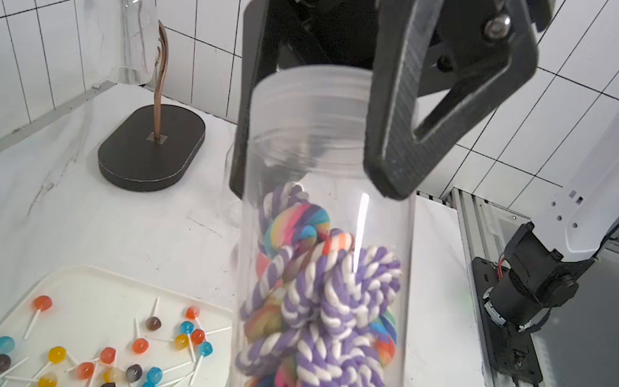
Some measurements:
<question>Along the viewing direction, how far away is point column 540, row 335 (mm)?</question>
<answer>Approximately 530 mm.</answer>
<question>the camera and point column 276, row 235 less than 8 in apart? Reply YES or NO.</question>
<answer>YES.</answer>
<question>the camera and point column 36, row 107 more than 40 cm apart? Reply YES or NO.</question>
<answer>YES.</answer>
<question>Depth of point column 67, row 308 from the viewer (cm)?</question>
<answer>It's about 35.8 cm away.</answer>
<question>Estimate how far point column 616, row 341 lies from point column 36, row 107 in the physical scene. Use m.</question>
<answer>roughly 0.972 m</answer>
